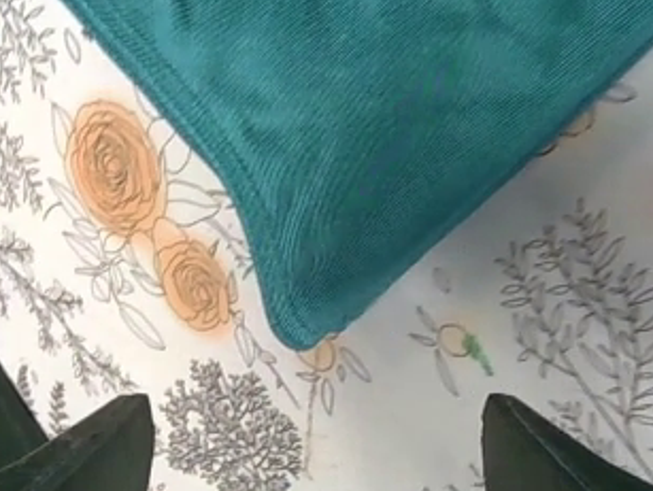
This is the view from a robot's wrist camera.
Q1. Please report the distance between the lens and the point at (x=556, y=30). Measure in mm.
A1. 153 mm

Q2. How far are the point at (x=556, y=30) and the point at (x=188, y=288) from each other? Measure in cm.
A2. 12.9 cm

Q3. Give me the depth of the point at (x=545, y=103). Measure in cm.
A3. 15.7 cm

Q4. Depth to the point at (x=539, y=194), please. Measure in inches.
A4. 6.7 in

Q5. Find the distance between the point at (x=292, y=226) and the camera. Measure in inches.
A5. 7.5 in

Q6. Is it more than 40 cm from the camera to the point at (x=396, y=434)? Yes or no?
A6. no

